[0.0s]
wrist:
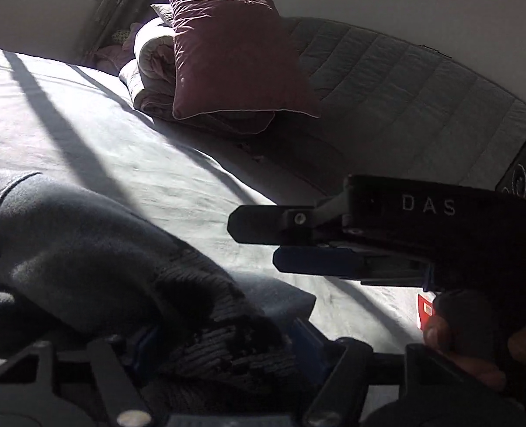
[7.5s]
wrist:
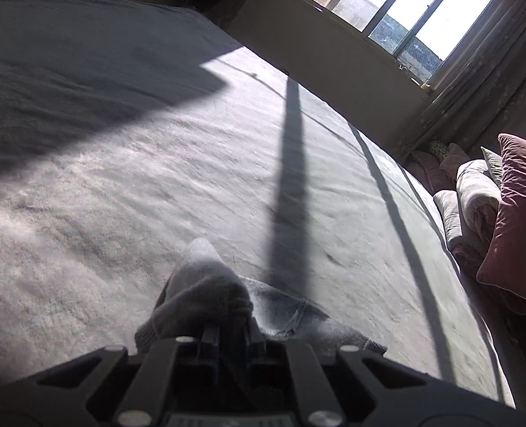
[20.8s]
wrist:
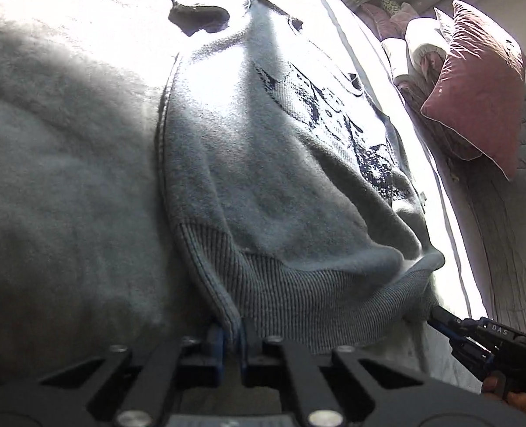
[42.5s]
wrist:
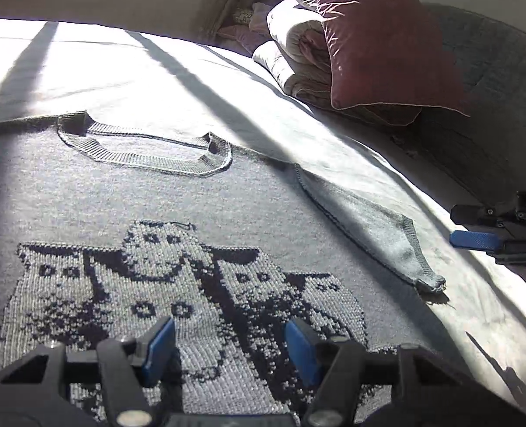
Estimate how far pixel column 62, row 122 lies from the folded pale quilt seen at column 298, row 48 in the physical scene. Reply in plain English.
76.2 centimetres
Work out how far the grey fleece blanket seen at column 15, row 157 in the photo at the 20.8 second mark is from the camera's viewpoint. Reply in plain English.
I'd say 11.7 centimetres.
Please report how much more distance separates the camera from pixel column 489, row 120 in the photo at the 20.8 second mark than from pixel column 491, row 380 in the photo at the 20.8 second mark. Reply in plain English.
It's 57.4 centimetres deeper.
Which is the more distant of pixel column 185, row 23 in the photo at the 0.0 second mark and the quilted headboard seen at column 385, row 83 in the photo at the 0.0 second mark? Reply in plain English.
The quilted headboard seen at column 385, row 83 in the photo at the 0.0 second mark is the more distant one.
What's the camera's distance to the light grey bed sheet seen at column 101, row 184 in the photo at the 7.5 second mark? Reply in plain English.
It's about 26.5 centimetres away.
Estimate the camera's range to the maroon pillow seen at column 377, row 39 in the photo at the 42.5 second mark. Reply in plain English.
I'd estimate 70.7 centimetres.
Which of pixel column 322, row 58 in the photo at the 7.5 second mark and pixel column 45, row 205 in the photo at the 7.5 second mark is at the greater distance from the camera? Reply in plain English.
Probably pixel column 322, row 58 in the photo at the 7.5 second mark.
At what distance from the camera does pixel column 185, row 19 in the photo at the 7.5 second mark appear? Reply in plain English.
It's about 113.4 centimetres away.
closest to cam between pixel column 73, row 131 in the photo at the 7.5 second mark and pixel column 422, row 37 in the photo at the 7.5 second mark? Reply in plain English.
Pixel column 73, row 131 in the photo at the 7.5 second mark.
